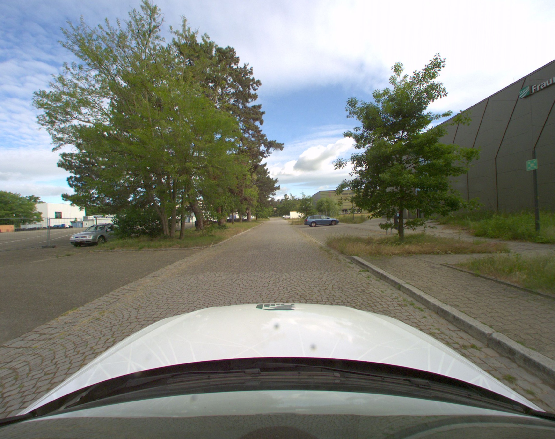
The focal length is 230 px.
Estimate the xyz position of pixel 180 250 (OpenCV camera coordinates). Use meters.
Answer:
(-5.20, 1.63, 12.41)

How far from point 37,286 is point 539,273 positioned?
11.0 m

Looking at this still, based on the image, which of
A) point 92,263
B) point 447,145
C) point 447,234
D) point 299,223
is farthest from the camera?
point 299,223

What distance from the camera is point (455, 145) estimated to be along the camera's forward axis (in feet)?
26.6

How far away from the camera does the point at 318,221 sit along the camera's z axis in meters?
30.5

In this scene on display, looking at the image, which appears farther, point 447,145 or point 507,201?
point 507,201

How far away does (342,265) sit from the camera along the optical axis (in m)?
7.16

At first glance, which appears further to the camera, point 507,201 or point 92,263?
point 507,201

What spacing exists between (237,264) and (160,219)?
31.4 feet

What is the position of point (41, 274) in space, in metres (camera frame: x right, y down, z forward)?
(-7.59, 1.75, 7.42)

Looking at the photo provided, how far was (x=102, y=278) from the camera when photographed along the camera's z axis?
6.61 m

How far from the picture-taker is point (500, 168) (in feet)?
60.4

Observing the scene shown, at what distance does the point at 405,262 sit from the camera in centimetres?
655

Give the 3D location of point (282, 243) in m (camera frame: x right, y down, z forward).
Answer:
(0.28, 1.33, 13.46)

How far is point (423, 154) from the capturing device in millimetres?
9133

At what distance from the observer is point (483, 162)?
1994 cm

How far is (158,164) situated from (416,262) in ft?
37.9

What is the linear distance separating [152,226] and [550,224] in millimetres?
21521

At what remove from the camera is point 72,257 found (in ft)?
37.1

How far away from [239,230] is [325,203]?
55795 millimetres

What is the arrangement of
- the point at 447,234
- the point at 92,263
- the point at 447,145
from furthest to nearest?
the point at 447,234
the point at 92,263
the point at 447,145

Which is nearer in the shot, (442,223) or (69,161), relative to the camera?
(69,161)

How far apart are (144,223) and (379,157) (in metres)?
14.1
